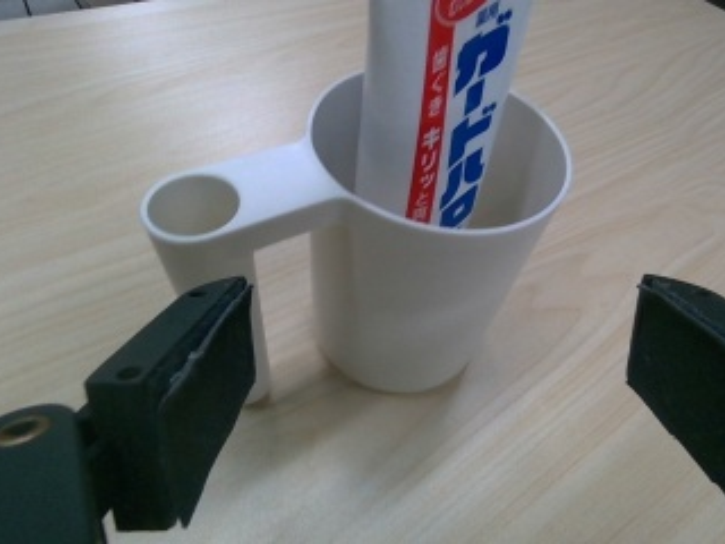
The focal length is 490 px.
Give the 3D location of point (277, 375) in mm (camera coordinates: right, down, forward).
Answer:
(-33, 40, 194)

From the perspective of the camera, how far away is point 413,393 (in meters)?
0.194

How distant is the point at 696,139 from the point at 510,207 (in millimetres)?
252

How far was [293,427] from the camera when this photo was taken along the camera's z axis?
0.599 ft

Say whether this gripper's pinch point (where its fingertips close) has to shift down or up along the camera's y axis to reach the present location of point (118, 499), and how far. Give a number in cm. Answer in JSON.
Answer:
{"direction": "down", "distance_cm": 2.3}

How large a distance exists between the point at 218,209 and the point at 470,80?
0.070m

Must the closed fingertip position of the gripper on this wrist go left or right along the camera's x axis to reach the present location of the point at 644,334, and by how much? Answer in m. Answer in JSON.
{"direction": "right", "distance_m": 0.034}

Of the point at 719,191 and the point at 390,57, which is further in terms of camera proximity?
the point at 719,191

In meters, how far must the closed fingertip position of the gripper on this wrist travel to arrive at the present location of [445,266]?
0.017

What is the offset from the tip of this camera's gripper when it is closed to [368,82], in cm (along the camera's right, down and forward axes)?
(-1.6, -5.3, 0.5)

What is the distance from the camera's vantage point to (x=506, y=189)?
164mm

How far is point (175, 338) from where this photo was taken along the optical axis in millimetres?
74

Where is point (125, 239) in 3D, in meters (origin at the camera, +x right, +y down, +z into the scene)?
(-0.107, -0.015, 0.230)

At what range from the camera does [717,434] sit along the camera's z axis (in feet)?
0.230

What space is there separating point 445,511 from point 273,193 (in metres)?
0.124

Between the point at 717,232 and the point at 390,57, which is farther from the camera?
the point at 717,232

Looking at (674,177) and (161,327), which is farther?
(674,177)

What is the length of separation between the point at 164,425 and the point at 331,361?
0.444 feet

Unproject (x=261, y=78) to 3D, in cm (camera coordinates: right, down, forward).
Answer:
(-6.5, -12.5, 32.2)

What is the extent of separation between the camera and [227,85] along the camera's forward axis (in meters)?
0.314

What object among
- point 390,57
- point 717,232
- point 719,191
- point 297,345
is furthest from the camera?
point 719,191

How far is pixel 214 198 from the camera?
0.123 m

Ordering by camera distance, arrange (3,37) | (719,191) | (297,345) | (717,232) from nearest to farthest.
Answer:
1. (297,345)
2. (717,232)
3. (719,191)
4. (3,37)

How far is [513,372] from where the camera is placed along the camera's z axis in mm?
203

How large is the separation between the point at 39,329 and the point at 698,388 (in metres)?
0.217

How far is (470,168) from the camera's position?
14.3 cm
